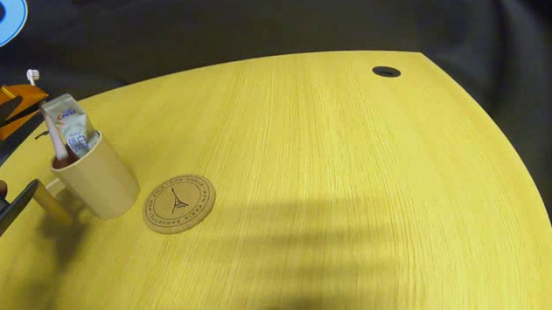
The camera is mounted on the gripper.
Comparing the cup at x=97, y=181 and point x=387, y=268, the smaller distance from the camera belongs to point x=387, y=268.
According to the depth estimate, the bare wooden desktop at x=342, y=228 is 23.5 cm from the camera.
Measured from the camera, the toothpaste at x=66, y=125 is 24.1 cm away.
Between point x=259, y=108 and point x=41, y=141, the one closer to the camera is point x=259, y=108.
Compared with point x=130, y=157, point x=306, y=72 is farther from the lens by 12.5 cm.
